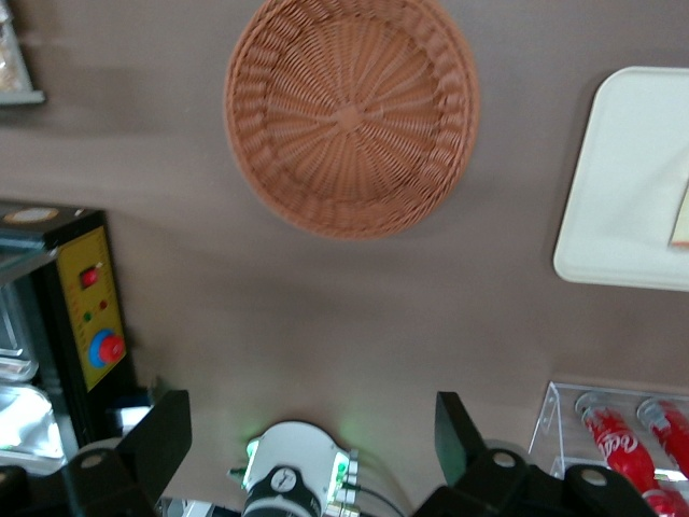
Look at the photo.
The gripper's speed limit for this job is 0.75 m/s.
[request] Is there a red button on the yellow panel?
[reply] Yes, there is a red button on the yellow panel.
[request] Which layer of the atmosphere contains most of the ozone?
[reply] The stratosphere.
[request] Still short of the basket at (x=350, y=109) after the jaws advance 30 inches straight ahead?
[reply] nope
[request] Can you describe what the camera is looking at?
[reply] The camera looks down on a plain grey-brown surface with a round woven item, a white tray and a black machine with a yellow control panel. A clear container holding red bottles sits at the lower right. Dark gripper fingers and a white robot part show along the bottom edge.
[request] Measure the sideways offset of the basket at (x=350, y=109) from the jaws. In inches, please. Count right as positive.
[reply] +0.7
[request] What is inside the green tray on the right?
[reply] The tray is white, not green; a pale item is partly visible on it.
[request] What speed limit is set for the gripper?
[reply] The gripper's speed limit is 0.75 m/s.
